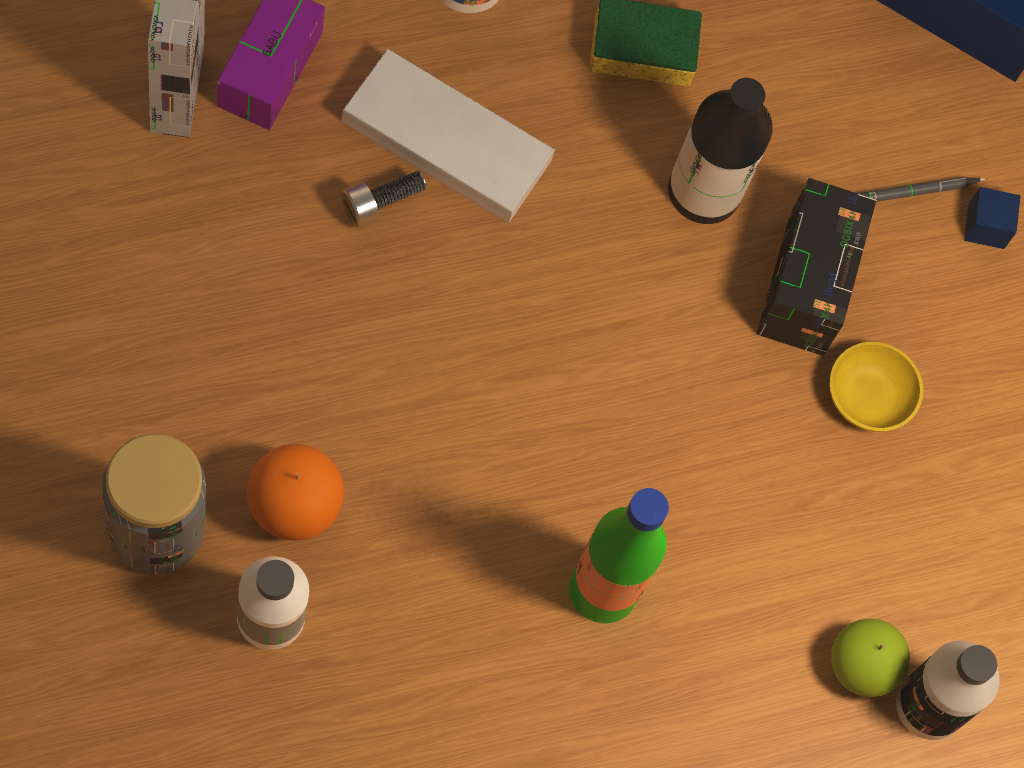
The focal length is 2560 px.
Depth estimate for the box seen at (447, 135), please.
About 230 cm
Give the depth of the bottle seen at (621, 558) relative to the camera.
About 204 cm
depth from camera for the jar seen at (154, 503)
About 203 cm
